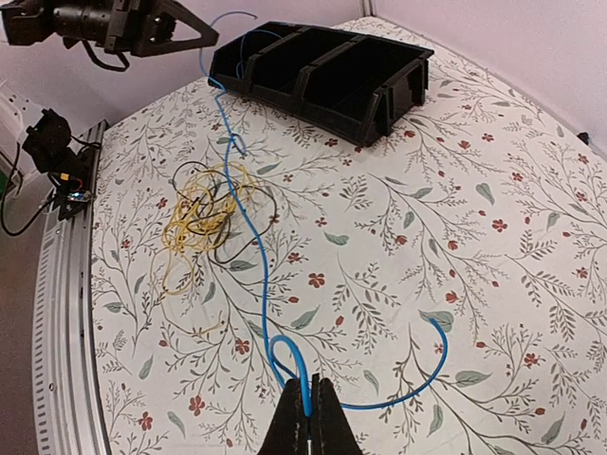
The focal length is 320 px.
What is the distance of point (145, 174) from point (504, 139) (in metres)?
0.54

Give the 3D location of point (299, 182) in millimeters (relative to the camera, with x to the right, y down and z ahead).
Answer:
(-7, -52, 391)

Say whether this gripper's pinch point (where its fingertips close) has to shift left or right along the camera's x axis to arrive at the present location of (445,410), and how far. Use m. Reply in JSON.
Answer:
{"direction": "right", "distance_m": 0.112}

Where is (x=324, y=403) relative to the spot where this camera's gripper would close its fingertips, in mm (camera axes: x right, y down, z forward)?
(4, -6, -18)

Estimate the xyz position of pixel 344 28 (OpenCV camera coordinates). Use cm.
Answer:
(9.3, -45.7, 65.4)

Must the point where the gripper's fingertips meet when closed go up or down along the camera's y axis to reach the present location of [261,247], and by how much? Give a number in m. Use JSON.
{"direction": "up", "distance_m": 0.028}

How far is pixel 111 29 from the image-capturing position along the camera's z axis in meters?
0.24

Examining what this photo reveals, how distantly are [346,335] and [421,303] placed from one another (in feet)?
0.24

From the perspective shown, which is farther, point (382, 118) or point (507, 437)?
point (382, 118)

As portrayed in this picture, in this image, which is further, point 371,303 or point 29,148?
point 29,148

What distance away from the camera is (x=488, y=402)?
209 millimetres

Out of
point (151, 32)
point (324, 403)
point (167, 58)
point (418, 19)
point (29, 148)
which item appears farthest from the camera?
point (167, 58)

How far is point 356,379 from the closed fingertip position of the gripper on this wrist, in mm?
178

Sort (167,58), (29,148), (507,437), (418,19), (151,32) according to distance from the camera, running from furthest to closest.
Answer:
(167,58) > (418,19) > (29,148) > (151,32) > (507,437)

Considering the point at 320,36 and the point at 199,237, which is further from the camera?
the point at 320,36

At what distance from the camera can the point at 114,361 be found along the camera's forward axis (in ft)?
0.98

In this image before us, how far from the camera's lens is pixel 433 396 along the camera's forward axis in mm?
225

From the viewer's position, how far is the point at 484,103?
41.2 cm

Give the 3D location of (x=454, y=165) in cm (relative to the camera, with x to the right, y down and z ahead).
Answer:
(18.0, -7.2, 35.6)

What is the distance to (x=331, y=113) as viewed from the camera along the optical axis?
0.39 meters

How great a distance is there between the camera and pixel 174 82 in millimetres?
685

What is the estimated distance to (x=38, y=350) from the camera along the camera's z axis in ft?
1.05

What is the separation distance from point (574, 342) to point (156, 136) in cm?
67.2

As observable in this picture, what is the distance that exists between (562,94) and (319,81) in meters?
0.38

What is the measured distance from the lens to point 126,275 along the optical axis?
365mm

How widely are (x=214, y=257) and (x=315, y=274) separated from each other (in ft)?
0.39

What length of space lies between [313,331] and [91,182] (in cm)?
49.4
